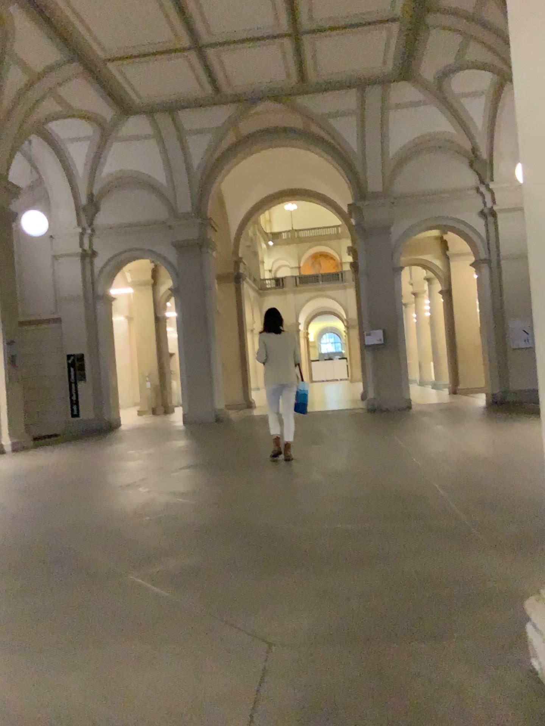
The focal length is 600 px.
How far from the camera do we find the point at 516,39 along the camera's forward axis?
1788 millimetres

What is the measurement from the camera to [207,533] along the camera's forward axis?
3775 mm

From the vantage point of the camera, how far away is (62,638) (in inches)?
93.3

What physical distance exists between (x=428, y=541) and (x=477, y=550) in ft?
0.93

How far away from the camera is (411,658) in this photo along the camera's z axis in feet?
6.54

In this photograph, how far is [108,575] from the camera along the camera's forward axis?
3.08m

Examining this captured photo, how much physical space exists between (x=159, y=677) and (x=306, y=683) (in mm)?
499

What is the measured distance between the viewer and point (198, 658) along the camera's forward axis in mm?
2117

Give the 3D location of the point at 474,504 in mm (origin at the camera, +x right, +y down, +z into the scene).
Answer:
(1327, 954, 3990)

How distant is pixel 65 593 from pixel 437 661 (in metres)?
1.79

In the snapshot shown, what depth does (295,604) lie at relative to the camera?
253 centimetres

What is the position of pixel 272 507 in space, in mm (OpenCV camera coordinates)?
(-8, 1057, 4336)

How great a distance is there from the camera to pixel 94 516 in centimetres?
444

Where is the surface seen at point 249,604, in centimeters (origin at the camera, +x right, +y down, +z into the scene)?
(-10, 104, 257)

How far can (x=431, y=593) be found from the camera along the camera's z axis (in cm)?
253
